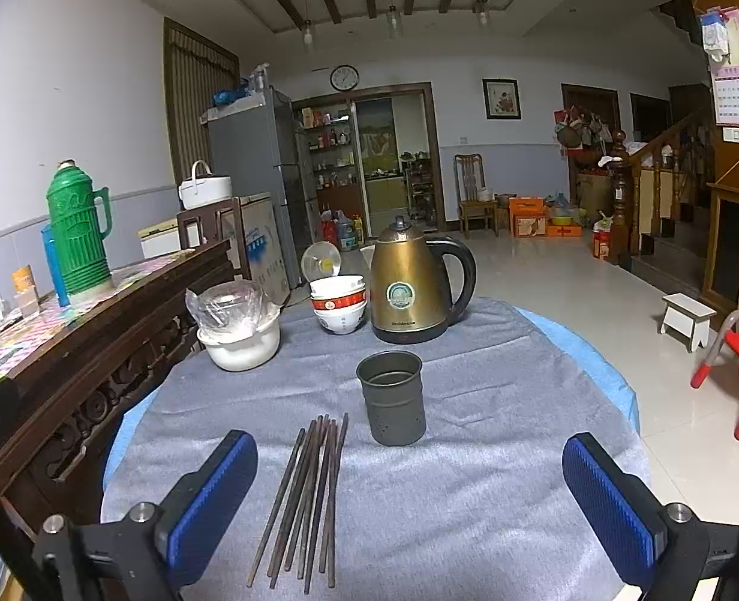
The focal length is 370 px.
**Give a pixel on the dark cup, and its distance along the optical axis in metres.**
[392, 398], 0.42 m

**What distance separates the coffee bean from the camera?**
Coffee bean not visible.

